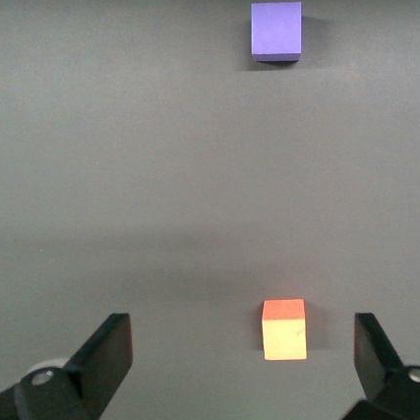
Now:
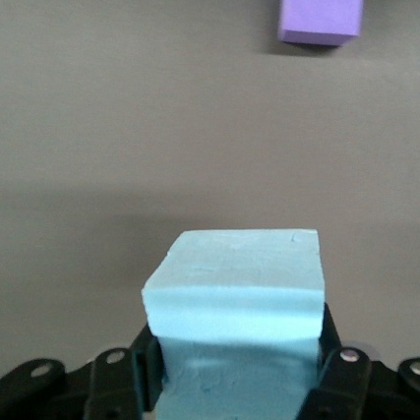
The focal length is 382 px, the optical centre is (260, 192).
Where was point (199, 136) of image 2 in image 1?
[204, 132]
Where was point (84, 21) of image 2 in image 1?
[123, 60]
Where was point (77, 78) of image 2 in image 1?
[120, 98]
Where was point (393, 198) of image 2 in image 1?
[349, 167]
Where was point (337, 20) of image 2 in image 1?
[287, 44]
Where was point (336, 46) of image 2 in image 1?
[295, 61]
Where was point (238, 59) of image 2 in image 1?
[227, 76]
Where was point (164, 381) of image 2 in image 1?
moved
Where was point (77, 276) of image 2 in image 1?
[126, 239]
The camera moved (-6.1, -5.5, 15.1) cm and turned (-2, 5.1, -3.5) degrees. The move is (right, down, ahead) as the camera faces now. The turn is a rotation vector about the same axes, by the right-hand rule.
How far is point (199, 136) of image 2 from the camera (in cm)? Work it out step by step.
Match in image 1: (204, 132)
Lens distortion: small
Without the rotation = (204, 132) rotated by (2, -5.1, 3.5) degrees = (173, 113)
Disparity in x = 173 - 199 = -26 px
Pixels from centre = 173 - 260 = -87 px
Depth = (focal length * move right - pixels from centre * move ahead) / disparity = (382 * (-6.1) - (-87) * 15.1) / (-26) = (-2330.2 - (-1313.7)) / (-26) = -1016.5 / (-26) = 39.1 cm
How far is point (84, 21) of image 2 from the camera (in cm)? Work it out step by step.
Match in image 1: (123, 60)
Lens distortion: small
Without the rotation = (123, 60) rotated by (2, -5.1, 3.5) degrees = (90, 30)
Disparity in y = 30 - 21 = 9 px, too small to triangulate
Depth by eye: about 35.9 cm
